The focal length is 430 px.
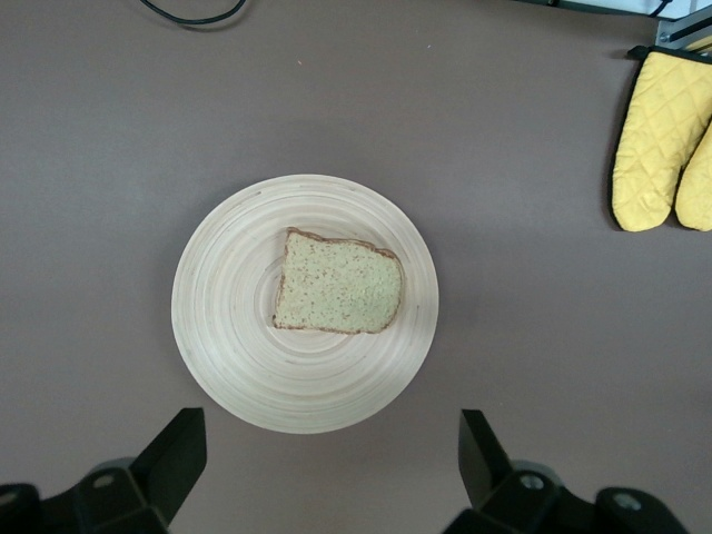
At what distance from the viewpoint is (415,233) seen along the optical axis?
0.50m

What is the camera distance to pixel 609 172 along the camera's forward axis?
576 mm

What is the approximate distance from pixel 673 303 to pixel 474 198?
1.141ft

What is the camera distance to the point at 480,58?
0.53m

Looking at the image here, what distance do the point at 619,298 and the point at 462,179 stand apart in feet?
0.95

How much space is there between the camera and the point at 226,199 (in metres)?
0.46

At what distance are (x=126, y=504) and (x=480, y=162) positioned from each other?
20.86 inches

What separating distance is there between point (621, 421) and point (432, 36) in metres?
0.60

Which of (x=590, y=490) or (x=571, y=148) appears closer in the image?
(x=571, y=148)

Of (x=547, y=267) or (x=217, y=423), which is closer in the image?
(x=217, y=423)

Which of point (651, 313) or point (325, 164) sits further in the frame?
point (651, 313)

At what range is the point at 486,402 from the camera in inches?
23.27

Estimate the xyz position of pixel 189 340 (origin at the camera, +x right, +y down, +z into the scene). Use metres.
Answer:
(-0.189, 0.077, 0.478)

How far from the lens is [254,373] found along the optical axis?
1.674 ft

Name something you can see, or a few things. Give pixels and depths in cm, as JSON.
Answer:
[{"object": "plate", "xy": [221, 323], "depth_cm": 49.6}]

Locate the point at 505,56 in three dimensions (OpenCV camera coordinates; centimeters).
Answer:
(18.1, -26.8, 53.2)

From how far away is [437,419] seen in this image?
583mm

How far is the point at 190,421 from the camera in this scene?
138 millimetres
